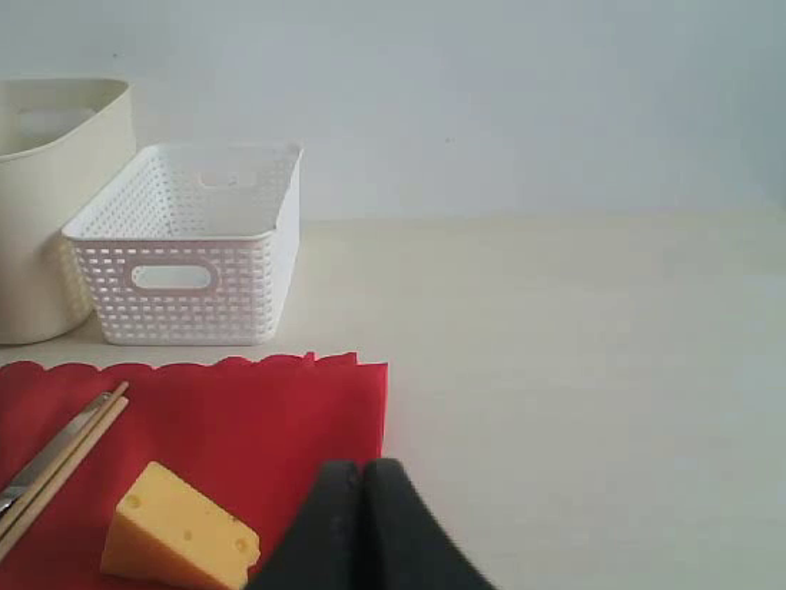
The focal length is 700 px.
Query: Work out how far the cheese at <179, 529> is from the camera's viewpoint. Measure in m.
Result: 0.327 m.
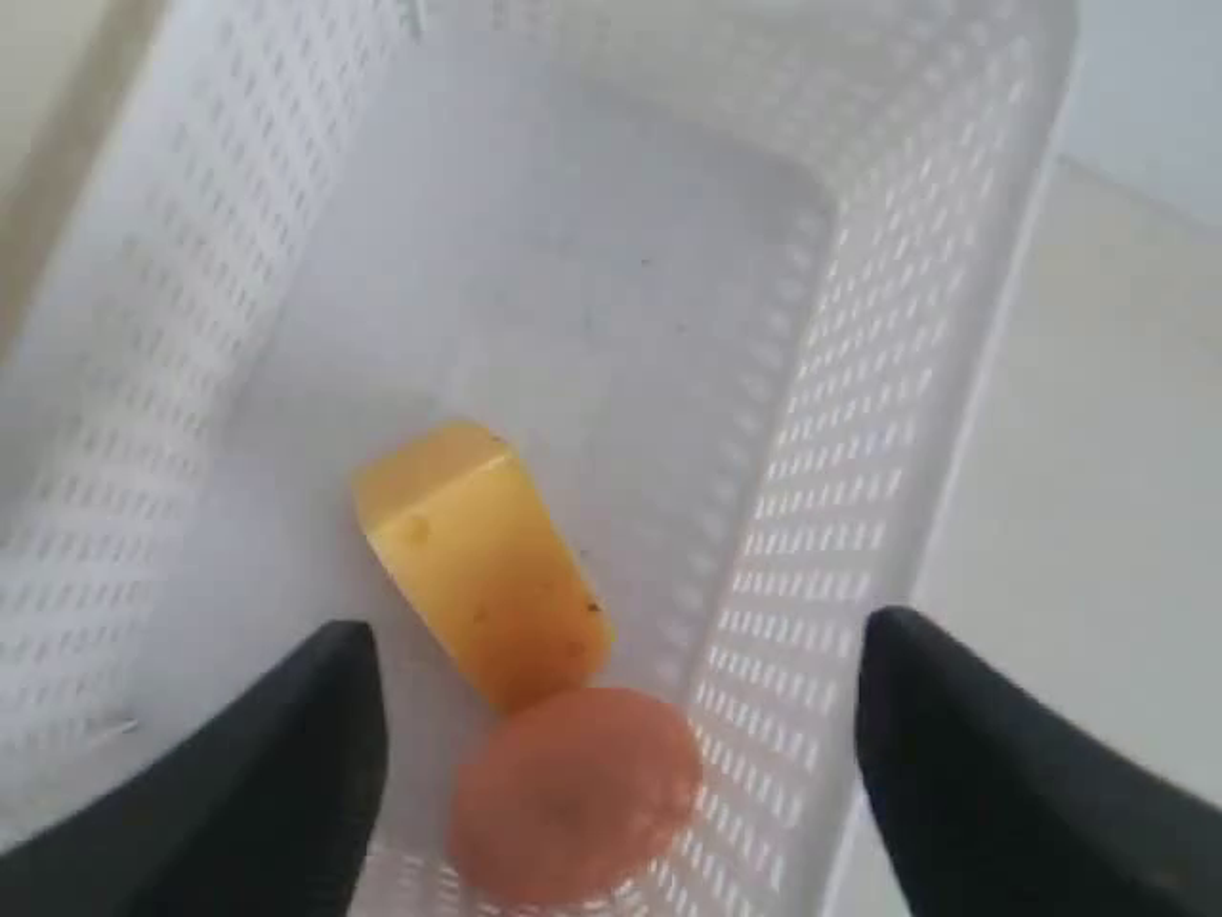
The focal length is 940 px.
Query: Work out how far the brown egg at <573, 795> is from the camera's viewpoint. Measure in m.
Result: 0.189 m.
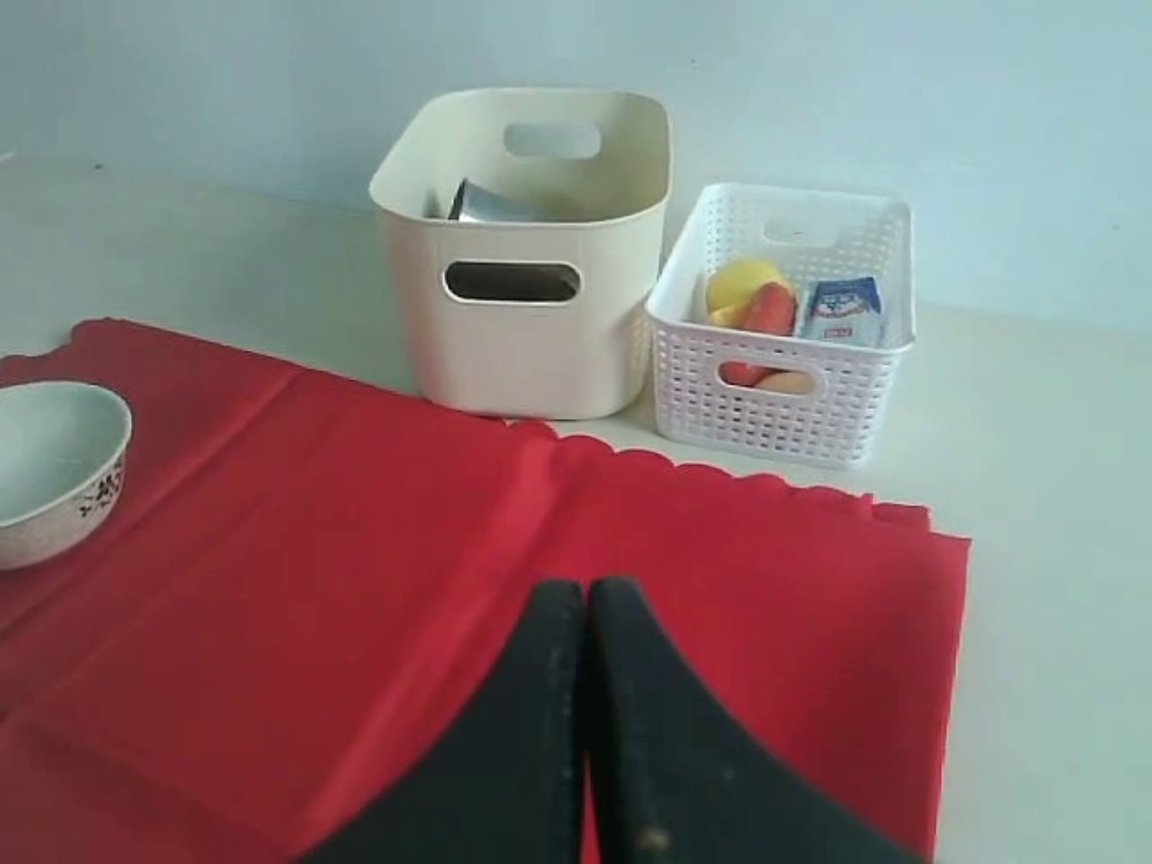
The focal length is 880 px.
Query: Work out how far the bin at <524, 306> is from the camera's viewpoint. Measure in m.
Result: 0.510 m.
